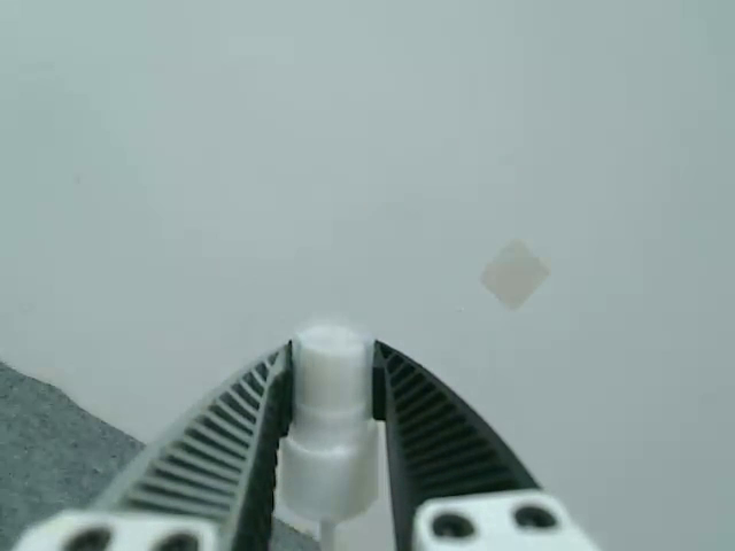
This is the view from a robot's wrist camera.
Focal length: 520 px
Checking: how far is the surface at <414, 155> from my camera right now? [mm] Return JSON. -> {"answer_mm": 502}
Tell me how far into the scene the surface at <487, 348> sits, measured from the camera. [mm] Return JSON. -> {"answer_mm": 572}
distance from camera to the surface at <433, 344>? [mm] Return JSON. -> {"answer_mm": 559}
How far from the camera would you say the surface at <151, 328> is? [mm] Return JSON. -> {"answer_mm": 515}
If I drew a straight line from the surface at <396, 57> to the surface at <487, 348>, how long would it be? [mm] Return JSON. -> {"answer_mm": 314}
Can you see whether the surface at <609, 204> or the surface at <14, 129> is farther from the camera? Return JSON. -> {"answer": "surface at <609, 204>"}
Could you work out the distance between the surface at <414, 155> and the surface at <609, 204>? [mm] Return JSON. -> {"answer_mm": 211}
